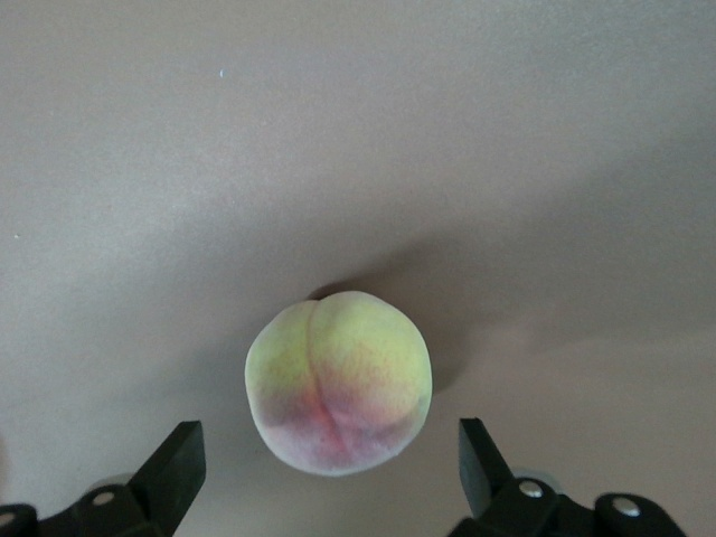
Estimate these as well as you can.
Operator: alignment move for the peach? (Unit: inches) Leave out the unit. Positive means left and down.
Robot: [-0.1, -0.8]
